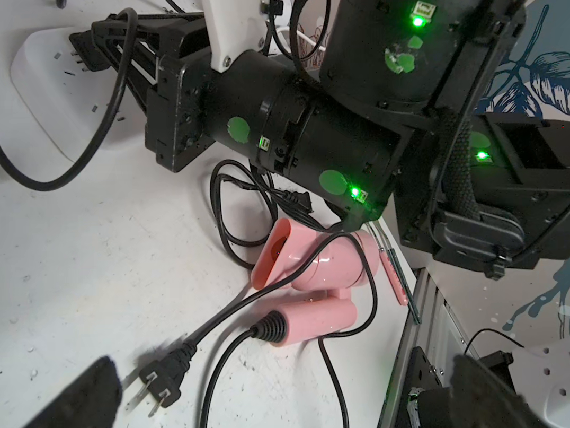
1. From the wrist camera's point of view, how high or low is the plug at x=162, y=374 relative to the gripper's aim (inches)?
Down 4.7 inches.
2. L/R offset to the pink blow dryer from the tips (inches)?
Right 1.2 inches.
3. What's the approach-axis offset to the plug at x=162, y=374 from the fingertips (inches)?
3.3 inches.
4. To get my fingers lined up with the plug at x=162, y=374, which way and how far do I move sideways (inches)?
Left 2.9 inches.
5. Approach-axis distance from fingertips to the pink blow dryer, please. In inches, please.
7.1 inches.
